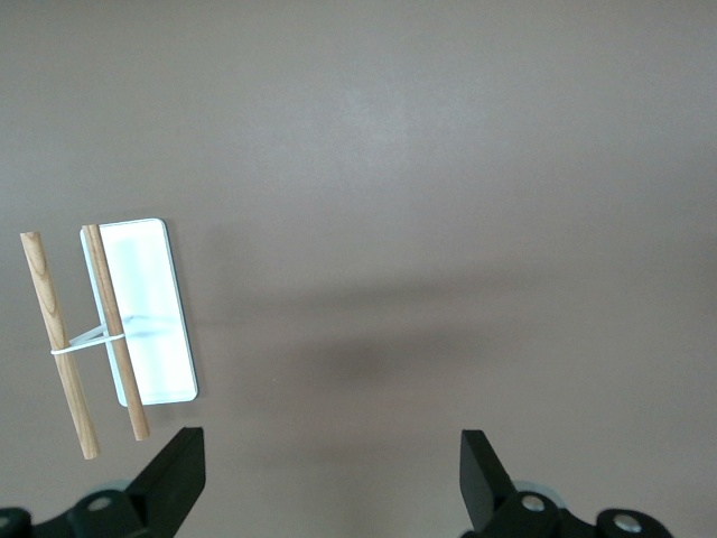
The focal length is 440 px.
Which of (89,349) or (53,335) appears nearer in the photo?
(53,335)

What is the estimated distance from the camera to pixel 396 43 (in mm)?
491

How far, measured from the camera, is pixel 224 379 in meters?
0.567

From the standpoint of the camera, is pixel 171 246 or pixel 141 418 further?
pixel 171 246

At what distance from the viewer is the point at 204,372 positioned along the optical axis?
0.567 meters

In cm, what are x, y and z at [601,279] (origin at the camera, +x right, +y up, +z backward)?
(29.2, -0.7, -52.7)

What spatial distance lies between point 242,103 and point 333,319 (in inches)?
11.07

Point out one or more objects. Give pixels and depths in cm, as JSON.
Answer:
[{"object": "rack", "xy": [118, 333], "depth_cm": 45.4}]

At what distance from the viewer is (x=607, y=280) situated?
52.7cm

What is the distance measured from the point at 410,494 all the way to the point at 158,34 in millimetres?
657

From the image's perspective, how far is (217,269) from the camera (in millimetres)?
543

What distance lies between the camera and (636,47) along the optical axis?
0.481 metres

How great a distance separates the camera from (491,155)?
19.97 inches

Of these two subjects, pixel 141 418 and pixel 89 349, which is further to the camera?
pixel 89 349

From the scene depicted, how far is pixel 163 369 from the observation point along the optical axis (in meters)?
0.565

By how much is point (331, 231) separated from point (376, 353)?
0.165m

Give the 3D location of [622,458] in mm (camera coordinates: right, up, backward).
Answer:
(342, -243, -565)

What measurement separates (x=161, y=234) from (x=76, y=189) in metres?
0.120
